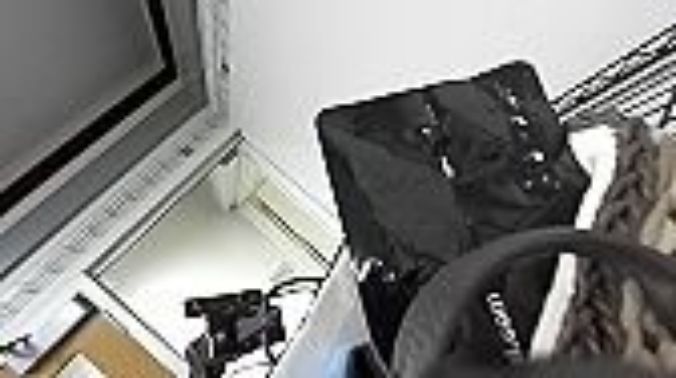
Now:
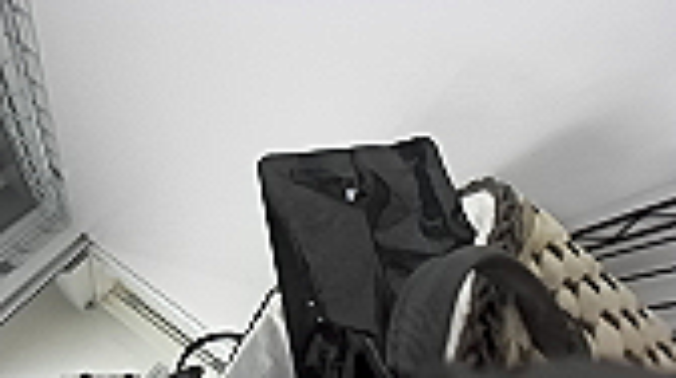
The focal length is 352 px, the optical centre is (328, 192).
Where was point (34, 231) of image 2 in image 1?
[203, 125]
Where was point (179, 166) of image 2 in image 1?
[335, 27]
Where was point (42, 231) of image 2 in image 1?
[209, 126]
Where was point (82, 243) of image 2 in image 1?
[236, 139]
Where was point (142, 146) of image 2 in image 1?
[305, 15]
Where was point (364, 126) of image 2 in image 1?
out of view
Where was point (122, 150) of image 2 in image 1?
[286, 25]
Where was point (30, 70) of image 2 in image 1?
out of view
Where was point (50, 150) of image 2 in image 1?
[224, 44]
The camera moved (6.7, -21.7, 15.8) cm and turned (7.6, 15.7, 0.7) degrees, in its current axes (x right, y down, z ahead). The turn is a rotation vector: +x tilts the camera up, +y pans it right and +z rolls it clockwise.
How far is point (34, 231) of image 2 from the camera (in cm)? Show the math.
Same point in image 1: (203, 125)
Lens distortion: small
Corrected for the turn = (203, 125) rotated by (-7.6, -15.7, -0.7) degrees = (82, 169)
Parallax in y = 169 − 231 = -62 px
Pixels from centre = 169 − 192 = -23 px
Depth = (focal length × move down − pixels from centre × move ahead) / parallax = (352 × (-21.7) − (-23) × 15.8) / (-62) = (-7638.4 − (-363.4)) / (-62) = -7275 / (-62) = 117.3 cm
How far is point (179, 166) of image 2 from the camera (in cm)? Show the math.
Same point in image 1: (335, 27)
Lens distortion: small
Corrected for the turn = (335, 27) rotated by (-7.6, -15.7, -0.7) degrees = (237, 77)
Parallax in y = 77 − 166 = -89 px
Pixels from centre = 77 − 192 = -115 px
Depth = (focal length × move down − pixels from centre × move ahead) / parallax = (352 × (-21.7) − (-115) × 15.8) / (-89) = (-7638.4 − (-1817)) / (-89) = -5821.4 / (-89) = 65.4 cm
